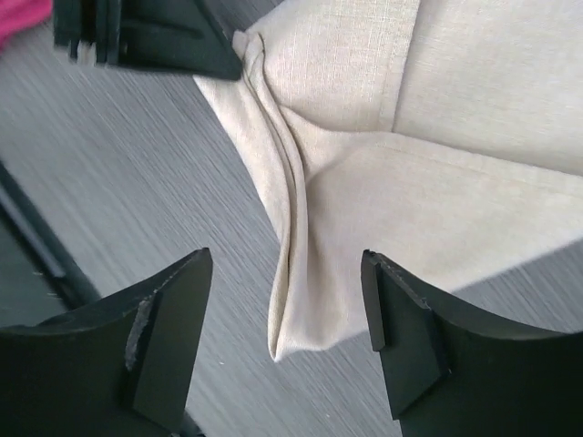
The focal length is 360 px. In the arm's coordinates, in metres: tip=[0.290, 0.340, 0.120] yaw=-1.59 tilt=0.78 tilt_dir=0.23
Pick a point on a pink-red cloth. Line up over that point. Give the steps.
Pink-red cloth: at (19, 14)
Going straight down, the gripper lands at: (324, 225)
Gap right in the picture: about -0.221 m
Gap up in the picture: about 0.150 m
Picture right, in the arm's axes = (cos(yaw), sin(yaw)) = (cos(-1.59), sin(-1.59)) = (-0.019, -1.000)
Picture up, in the arm's axes = (-sin(yaw), cos(yaw)) = (1.000, -0.019)
Move = gap right * picture right + gap up * picture up = -0.221 * (-0.019, -1.000) + 0.150 * (1.000, -0.019) = (0.154, 0.218) m
Target = tip + move = (0.290, 0.340) + (0.154, 0.218) = (0.444, 0.558) m
Distance to move = sqrt(0.154^2 + 0.218^2) = 0.267 m
Already lined up (within 0.02 m)? 0.267 >= 0.02, so no
